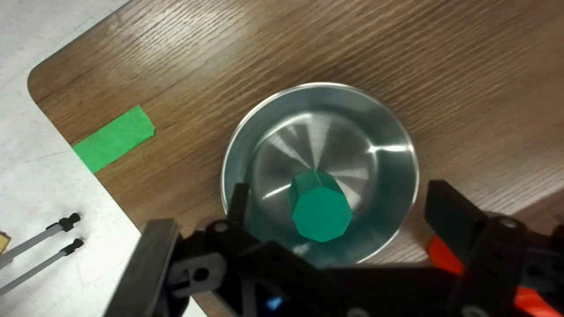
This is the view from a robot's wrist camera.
viewer distance to the pan at (308, 132):
23 centimeters.
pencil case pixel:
No pencil case in view.
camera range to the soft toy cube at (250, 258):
No soft toy cube in this image.
the block at (322, 215) z-depth:
19 centimeters.
